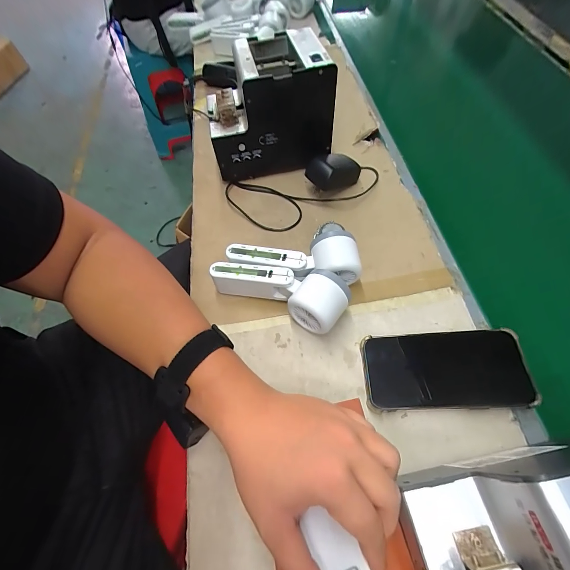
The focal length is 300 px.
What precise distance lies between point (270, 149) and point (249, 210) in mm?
102

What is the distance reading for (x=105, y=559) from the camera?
13.12 inches

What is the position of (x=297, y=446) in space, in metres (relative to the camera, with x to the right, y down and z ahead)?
(0.009, 0.113, 0.211)

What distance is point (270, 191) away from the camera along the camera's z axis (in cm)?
48.8

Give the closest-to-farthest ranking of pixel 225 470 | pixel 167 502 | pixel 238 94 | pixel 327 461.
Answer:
1. pixel 327 461
2. pixel 225 470
3. pixel 167 502
4. pixel 238 94

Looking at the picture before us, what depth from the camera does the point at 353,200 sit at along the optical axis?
18.04 inches

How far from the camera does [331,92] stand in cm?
41.6

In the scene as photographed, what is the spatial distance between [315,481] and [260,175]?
1.451 ft

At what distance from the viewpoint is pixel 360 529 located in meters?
0.19

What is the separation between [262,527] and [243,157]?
17.75 inches

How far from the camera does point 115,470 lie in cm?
35.8

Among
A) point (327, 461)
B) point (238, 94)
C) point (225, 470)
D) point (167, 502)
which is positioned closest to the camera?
point (327, 461)

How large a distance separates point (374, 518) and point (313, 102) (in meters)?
0.47

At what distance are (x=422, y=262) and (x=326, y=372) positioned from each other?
0.640 feet

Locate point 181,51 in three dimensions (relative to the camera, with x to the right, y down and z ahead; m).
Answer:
(-0.505, -1.142, 1.468)

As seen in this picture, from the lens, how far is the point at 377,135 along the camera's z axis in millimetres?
512

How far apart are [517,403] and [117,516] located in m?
0.46

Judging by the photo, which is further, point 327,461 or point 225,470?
point 225,470

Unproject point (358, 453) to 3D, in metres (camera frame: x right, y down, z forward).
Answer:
(0.053, 0.121, 0.215)

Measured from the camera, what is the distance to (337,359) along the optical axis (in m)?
0.34

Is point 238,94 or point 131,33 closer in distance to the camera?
point 238,94

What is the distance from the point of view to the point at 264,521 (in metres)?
0.21

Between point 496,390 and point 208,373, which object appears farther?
point 496,390
